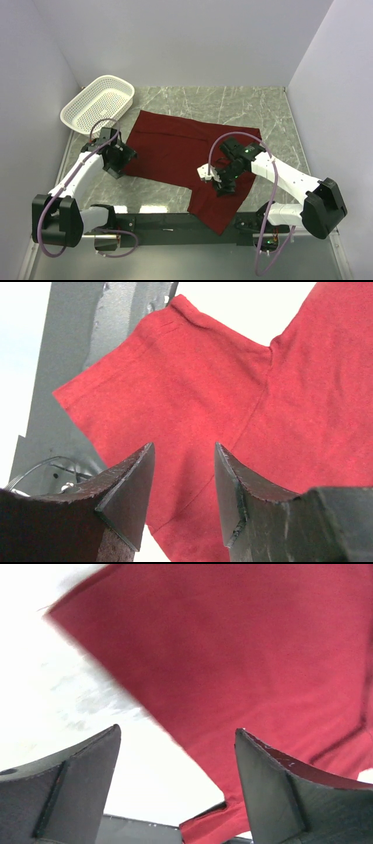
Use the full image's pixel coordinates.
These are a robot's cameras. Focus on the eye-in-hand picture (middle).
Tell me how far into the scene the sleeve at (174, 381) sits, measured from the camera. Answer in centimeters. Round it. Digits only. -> 21
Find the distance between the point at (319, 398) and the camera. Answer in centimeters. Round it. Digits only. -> 20
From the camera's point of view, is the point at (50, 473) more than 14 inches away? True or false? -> False
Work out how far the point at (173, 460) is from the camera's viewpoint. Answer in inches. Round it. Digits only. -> 9
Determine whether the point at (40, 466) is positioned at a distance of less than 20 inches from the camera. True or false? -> True
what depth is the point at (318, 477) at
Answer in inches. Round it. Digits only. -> 9
